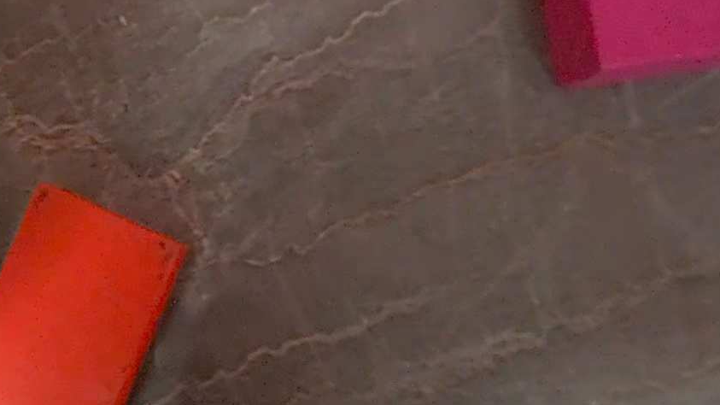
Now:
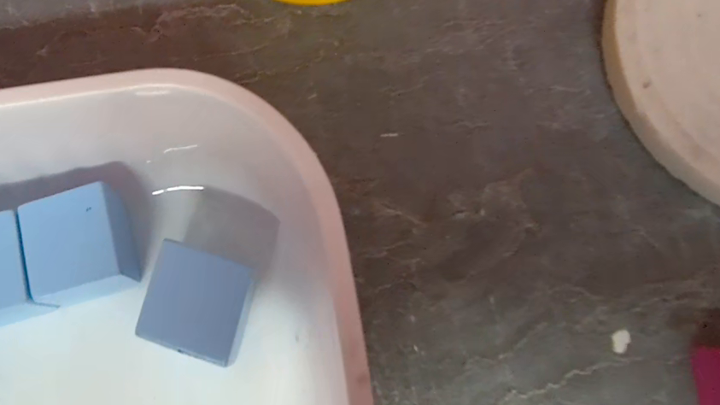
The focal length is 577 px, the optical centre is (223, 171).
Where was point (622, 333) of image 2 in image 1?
out of view
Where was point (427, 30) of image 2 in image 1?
out of view
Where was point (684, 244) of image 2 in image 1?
out of view
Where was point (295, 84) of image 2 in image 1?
out of view
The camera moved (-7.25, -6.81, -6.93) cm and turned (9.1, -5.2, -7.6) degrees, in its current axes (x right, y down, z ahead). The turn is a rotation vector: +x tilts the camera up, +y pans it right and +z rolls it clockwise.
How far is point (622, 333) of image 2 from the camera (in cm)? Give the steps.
Same point in image 1: out of view, so can't triangulate
Depth ≈ 19.0 cm
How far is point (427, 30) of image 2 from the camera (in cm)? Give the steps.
Same point in image 1: out of view, so can't triangulate
Depth ≈ 22.4 cm
